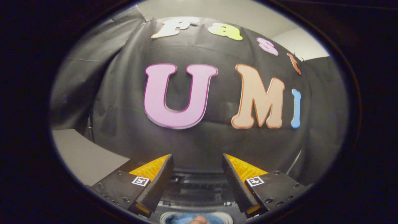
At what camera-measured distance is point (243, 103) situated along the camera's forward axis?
14.66 inches

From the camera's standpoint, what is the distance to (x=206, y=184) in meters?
0.20

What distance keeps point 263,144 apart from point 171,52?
0.68 metres

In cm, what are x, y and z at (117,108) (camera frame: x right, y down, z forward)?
(-40.5, -3.9, 36.7)

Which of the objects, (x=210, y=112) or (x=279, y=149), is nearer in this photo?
(x=210, y=112)

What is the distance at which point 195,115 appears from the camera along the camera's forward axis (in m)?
0.39

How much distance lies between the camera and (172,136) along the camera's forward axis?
39.8cm

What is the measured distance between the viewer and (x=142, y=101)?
38.8cm

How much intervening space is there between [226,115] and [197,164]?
0.917 feet

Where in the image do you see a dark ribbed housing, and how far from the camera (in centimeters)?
(199, 186), 19.3 centimeters

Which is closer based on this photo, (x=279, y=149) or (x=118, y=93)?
(x=118, y=93)

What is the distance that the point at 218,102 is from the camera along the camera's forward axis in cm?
38.2

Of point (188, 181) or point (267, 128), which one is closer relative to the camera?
point (188, 181)

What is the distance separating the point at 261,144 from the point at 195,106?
371 millimetres

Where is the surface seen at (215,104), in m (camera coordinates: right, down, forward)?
(0.052, -0.050, 0.383)

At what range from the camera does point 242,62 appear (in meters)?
0.39

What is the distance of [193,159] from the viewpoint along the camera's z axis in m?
0.41

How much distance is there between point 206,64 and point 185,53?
12.1cm
